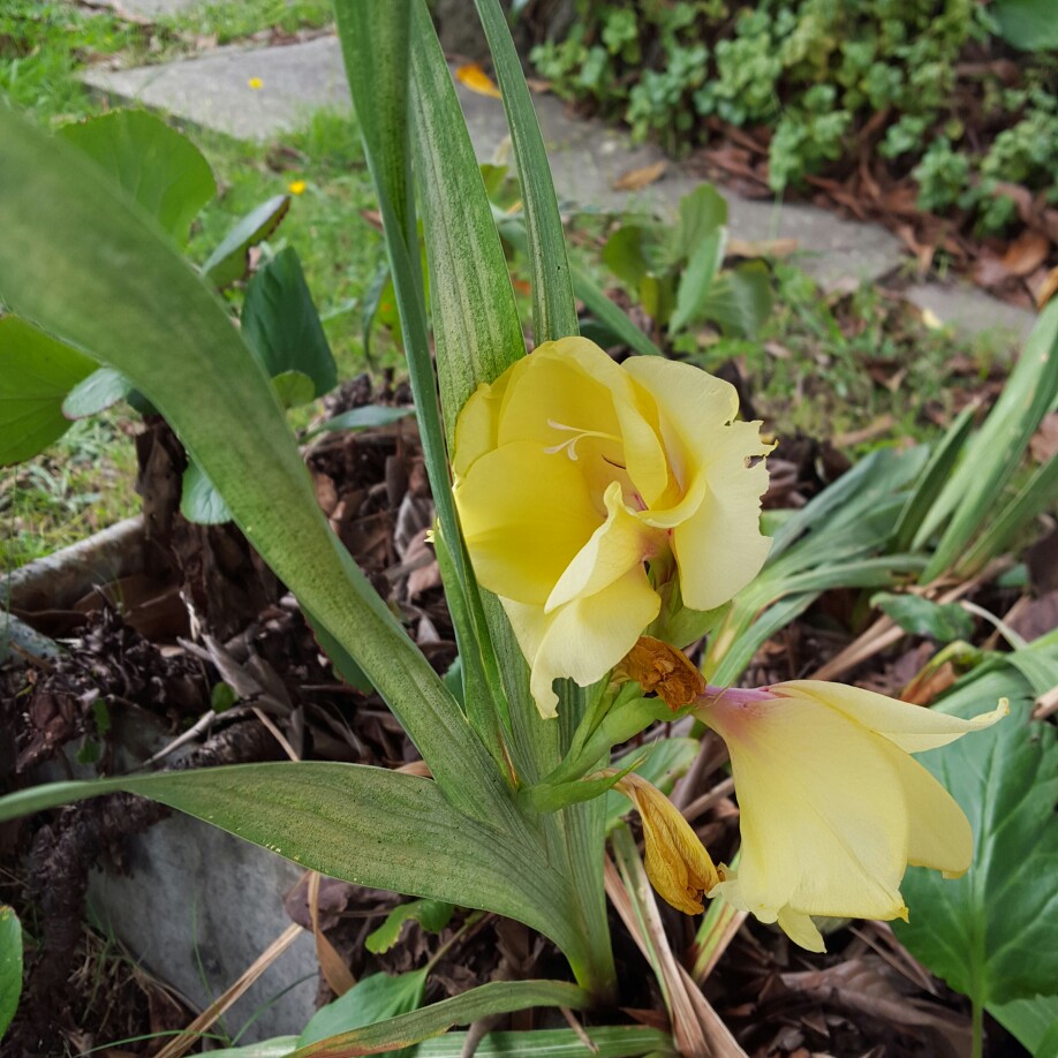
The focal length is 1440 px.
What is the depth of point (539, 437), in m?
0.41
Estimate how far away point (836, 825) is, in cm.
39.8
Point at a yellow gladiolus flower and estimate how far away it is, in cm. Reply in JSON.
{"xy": [605, 500], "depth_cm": 39.1}
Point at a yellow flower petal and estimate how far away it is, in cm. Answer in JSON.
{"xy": [834, 802], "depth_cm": 40.0}
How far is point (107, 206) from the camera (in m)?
0.34
